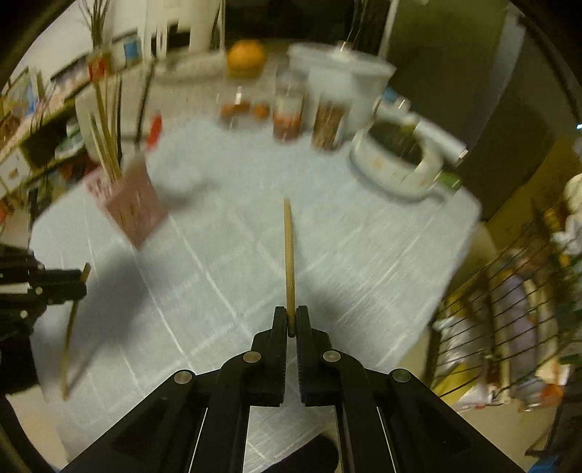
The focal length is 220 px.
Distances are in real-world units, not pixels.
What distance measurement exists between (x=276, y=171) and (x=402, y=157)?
8.19 inches

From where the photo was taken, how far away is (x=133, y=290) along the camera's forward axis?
23.2 cm

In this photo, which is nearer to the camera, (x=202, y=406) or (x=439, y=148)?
(x=202, y=406)

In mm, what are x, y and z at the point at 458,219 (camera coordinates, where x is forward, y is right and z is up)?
(348, 326, 71)

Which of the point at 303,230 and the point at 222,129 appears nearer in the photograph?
the point at 303,230

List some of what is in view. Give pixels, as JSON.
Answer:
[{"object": "pale chopstick", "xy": [289, 255]}]

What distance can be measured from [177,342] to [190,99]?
0.692m

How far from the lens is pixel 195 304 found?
9.25 inches

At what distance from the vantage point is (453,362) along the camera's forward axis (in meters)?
0.348

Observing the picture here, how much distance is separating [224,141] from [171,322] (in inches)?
13.90

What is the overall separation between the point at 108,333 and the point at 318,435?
0.905 feet

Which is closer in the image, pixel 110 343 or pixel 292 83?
pixel 110 343

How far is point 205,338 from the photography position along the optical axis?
217 millimetres

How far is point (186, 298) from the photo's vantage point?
237 millimetres

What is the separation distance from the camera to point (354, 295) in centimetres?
25.9

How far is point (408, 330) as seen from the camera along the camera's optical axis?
241 mm

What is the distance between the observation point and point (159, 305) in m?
0.228

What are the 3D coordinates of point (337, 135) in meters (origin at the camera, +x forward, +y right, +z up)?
(0.366, 0.082, 0.223)
